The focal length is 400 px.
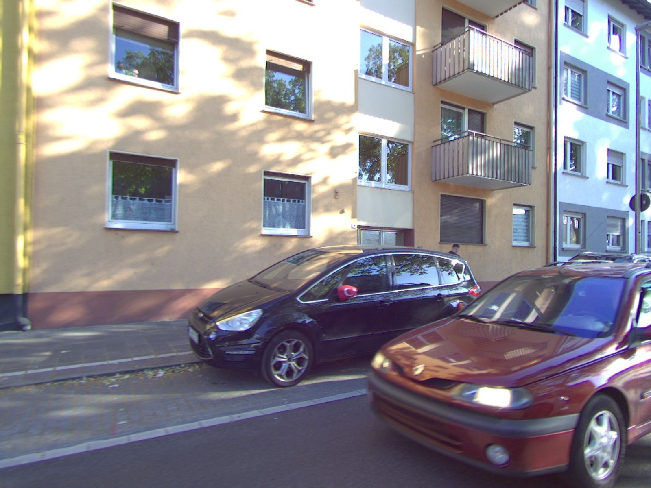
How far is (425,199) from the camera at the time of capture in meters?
12.0

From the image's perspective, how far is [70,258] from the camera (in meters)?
7.32

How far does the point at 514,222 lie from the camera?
14.6 meters

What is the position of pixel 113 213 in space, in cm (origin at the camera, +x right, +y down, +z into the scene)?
(-422, -58, 791)

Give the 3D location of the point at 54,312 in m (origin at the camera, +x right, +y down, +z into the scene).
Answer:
(-4.92, 1.20, 7.20)

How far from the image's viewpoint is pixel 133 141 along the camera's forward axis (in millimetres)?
7898

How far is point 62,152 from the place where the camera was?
729 cm

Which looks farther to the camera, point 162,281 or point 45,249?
point 162,281

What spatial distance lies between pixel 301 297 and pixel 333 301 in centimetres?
46

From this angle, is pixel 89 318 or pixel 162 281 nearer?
pixel 89 318

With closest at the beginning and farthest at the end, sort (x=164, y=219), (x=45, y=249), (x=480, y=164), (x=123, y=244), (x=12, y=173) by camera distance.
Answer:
(x=12, y=173)
(x=45, y=249)
(x=123, y=244)
(x=164, y=219)
(x=480, y=164)

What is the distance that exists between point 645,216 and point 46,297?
2408 cm

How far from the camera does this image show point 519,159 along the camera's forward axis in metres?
12.2

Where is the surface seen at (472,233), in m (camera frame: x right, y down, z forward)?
(4.83, -0.33, 13.29)

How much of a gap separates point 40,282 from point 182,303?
251 centimetres

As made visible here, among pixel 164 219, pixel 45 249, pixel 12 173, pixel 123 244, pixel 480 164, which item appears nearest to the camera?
pixel 12 173

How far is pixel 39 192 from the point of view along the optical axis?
279 inches

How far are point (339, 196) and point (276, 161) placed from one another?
1915 millimetres

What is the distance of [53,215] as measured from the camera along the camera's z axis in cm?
719

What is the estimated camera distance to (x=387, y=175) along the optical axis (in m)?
12.7

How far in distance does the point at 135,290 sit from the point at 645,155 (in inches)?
909

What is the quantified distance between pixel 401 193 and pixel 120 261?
7.51 meters

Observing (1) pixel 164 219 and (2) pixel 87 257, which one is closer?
(2) pixel 87 257
